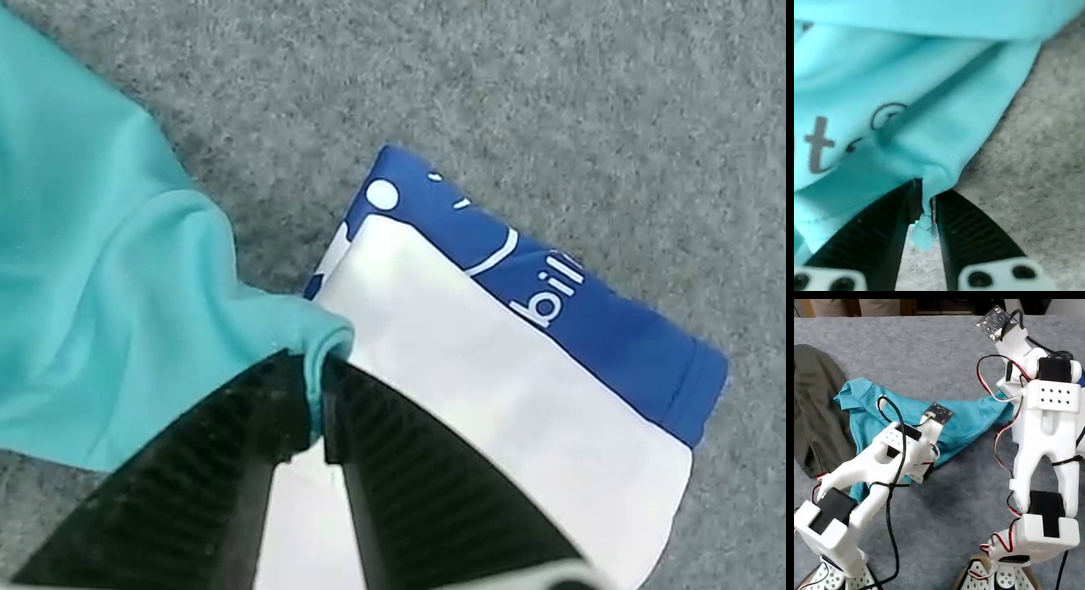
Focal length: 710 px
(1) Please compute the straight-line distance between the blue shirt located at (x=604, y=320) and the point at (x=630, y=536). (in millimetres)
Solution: 81
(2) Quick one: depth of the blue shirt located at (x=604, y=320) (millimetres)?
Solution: 288
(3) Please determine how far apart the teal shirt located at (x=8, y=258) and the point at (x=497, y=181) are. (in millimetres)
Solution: 178
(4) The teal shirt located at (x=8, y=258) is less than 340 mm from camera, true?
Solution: yes
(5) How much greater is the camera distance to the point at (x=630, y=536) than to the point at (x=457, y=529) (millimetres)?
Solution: 179
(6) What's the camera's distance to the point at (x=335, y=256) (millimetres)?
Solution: 249
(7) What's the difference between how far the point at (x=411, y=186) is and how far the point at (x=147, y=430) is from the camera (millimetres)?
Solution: 73
